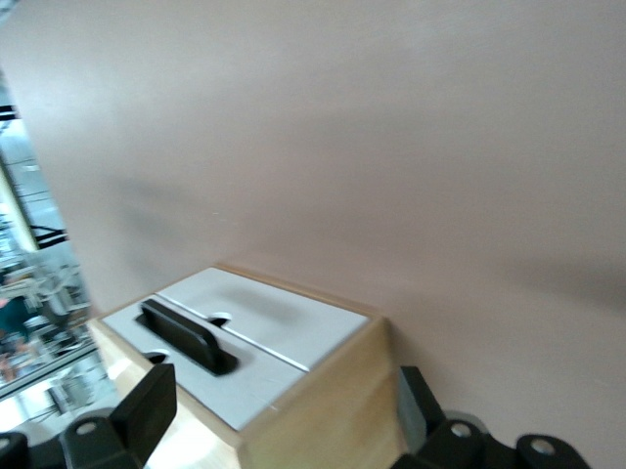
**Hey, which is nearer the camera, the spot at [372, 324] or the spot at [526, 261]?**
The spot at [526, 261] is nearer.

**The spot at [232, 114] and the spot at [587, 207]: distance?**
Approximately 38.6 cm.

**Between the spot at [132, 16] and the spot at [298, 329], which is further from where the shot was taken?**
The spot at [132, 16], it's more distant.

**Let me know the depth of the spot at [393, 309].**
The camera is 40.5 cm from the spot at [393, 309].

